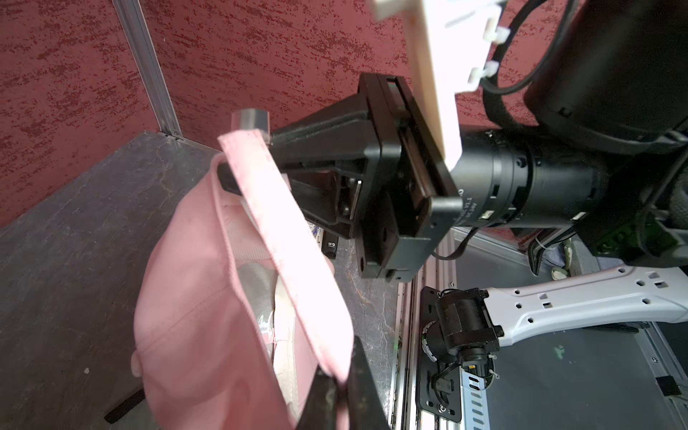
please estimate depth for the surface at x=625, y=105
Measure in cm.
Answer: approx. 9.7 cm
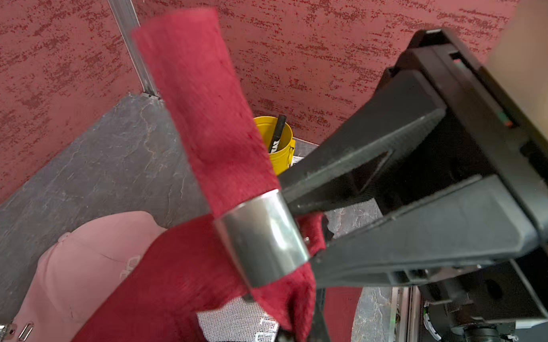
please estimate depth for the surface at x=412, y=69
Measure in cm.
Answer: approx. 9.7 cm
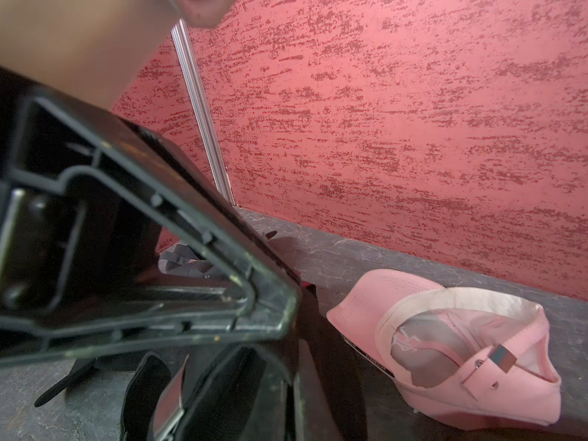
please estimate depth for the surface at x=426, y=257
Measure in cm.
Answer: approx. 53.1 cm
